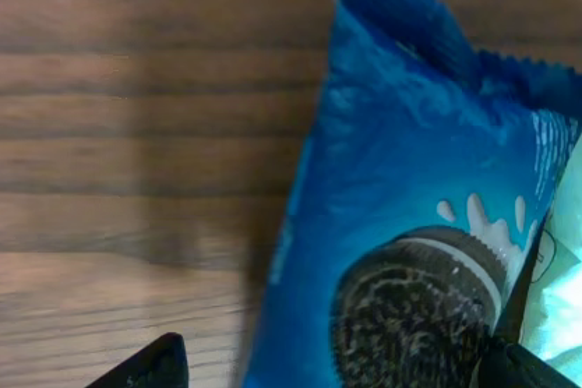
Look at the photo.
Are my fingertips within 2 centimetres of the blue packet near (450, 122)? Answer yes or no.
no

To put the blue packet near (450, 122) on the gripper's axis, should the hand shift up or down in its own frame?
up

